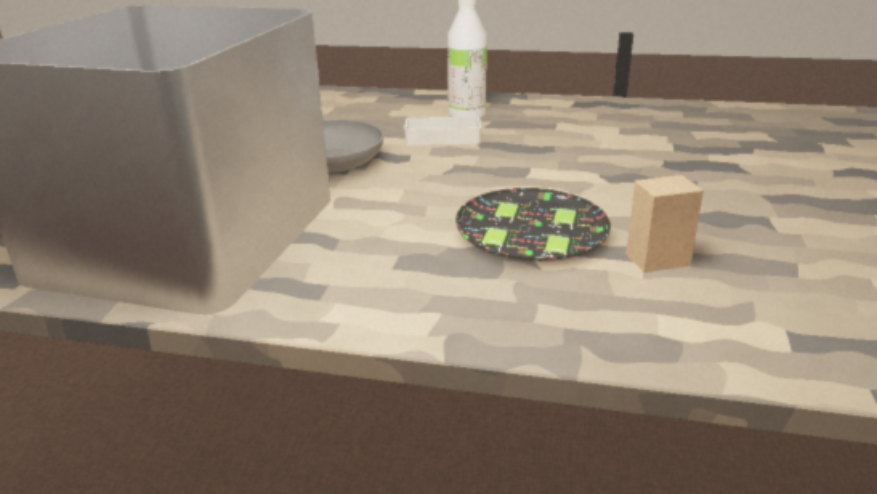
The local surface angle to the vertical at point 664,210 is 0 deg.
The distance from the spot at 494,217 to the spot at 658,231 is 0.20 m.
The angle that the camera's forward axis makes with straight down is 61 deg.
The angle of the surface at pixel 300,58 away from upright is 0 deg.
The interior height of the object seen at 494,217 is 0.01 m.
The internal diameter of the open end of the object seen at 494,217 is 0.17 m.
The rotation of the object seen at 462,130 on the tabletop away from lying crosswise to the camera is 0 deg.
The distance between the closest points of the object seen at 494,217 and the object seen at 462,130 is 0.20 m.
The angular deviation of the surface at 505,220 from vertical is 90 deg.
